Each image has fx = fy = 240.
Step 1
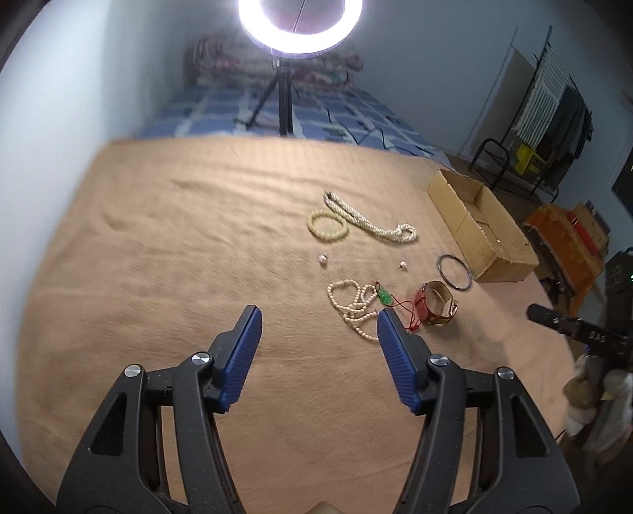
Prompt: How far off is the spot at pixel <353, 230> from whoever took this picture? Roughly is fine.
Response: About 354 mm

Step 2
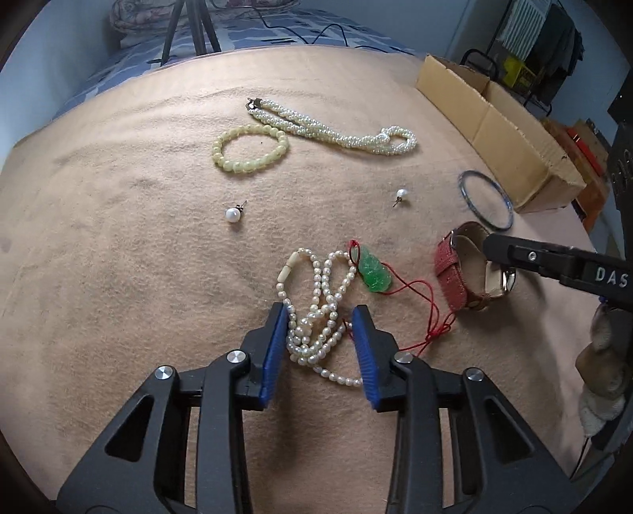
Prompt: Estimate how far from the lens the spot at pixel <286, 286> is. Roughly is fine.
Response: About 126 mm

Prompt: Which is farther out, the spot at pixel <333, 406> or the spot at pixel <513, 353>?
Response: The spot at pixel <513, 353>

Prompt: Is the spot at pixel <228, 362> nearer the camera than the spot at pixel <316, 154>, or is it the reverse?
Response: The spot at pixel <228, 362>

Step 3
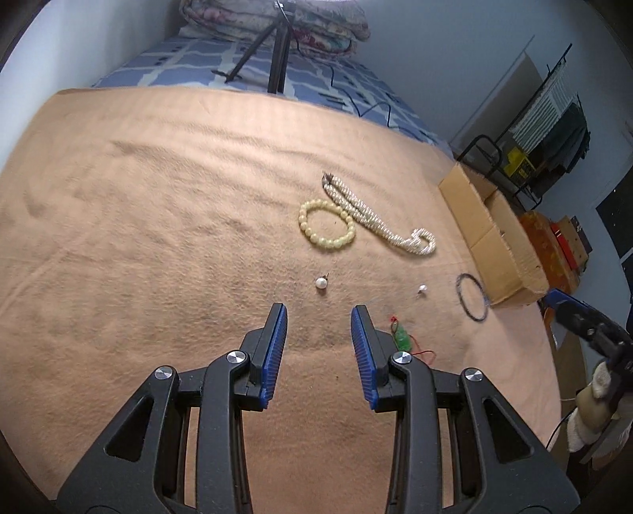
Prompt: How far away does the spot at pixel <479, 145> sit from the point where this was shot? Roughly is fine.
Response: About 1690 mm

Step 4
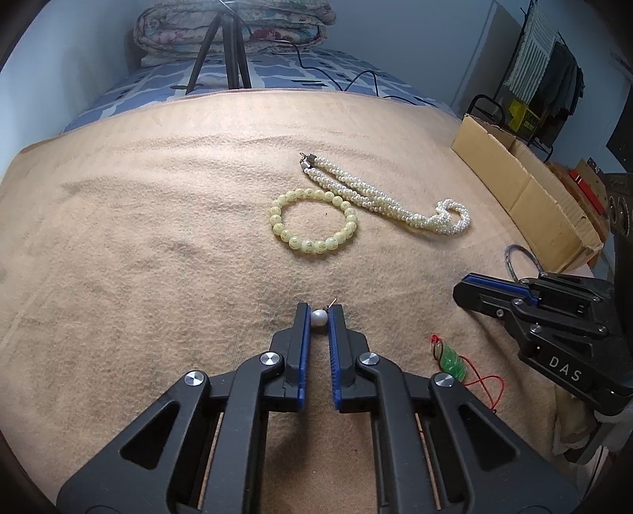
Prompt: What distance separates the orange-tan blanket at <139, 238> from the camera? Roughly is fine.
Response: About 129 mm

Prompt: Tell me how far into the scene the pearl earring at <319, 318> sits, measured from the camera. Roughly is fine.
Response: About 120 mm

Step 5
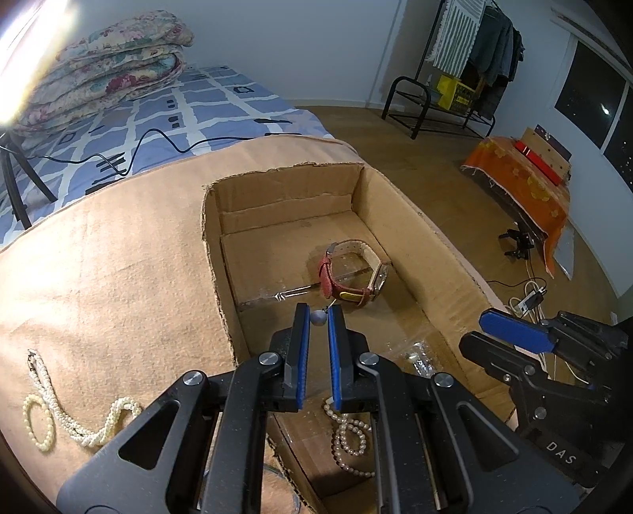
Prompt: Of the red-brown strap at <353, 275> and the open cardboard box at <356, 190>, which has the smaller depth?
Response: The red-brown strap

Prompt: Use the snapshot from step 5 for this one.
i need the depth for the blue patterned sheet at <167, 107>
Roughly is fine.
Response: About 476 mm

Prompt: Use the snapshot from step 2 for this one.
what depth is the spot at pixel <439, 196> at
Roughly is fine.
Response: About 175 mm

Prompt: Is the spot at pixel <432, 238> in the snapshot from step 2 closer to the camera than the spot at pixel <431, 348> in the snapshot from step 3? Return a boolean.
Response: True

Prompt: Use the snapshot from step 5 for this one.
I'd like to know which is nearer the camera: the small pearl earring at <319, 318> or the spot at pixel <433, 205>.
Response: The small pearl earring at <319, 318>

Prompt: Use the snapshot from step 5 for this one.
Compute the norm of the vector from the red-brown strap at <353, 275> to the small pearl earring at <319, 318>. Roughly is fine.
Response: About 104 mm

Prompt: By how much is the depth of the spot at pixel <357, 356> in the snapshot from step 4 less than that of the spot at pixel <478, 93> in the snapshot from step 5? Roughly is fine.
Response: 1391 mm

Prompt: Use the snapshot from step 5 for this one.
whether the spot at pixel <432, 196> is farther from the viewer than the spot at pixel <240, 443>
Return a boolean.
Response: True

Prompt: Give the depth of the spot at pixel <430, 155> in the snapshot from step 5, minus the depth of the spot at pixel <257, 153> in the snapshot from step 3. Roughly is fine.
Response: 1045 mm

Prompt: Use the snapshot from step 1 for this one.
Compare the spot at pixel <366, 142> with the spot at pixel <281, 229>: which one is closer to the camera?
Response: The spot at pixel <281, 229>

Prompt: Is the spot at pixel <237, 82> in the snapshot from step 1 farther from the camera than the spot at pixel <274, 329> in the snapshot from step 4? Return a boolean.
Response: True

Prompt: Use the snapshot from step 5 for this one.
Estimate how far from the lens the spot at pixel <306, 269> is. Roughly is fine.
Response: About 217 mm

